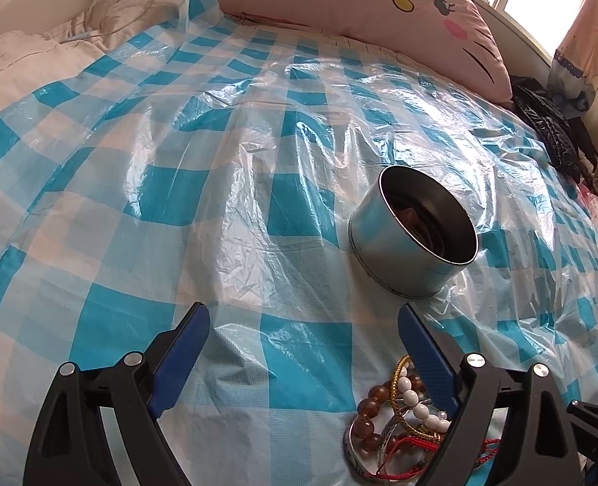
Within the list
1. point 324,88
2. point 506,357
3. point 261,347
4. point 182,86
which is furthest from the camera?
point 324,88

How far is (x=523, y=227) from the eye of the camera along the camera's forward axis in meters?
0.24

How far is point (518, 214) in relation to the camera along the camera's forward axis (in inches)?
9.91

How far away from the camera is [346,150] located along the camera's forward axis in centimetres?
25.4

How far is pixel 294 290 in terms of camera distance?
0.16 m

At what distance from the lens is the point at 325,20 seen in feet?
1.87

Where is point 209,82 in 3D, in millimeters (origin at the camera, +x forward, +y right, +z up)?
(284, -119, 211)

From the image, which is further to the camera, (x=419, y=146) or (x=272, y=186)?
(x=419, y=146)

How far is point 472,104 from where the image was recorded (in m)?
0.56

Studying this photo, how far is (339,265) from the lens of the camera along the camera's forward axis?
6.88 inches

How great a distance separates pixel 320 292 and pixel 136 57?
1.391 feet

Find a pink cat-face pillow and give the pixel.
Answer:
[347, 1]

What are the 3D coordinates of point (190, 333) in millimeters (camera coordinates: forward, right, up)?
(95, -44, -36)

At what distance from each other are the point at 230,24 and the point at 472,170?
2.204 feet

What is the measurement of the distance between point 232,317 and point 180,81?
0.32 metres

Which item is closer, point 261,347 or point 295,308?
point 261,347

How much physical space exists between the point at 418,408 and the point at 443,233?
154 mm

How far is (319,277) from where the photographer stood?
6.53 inches
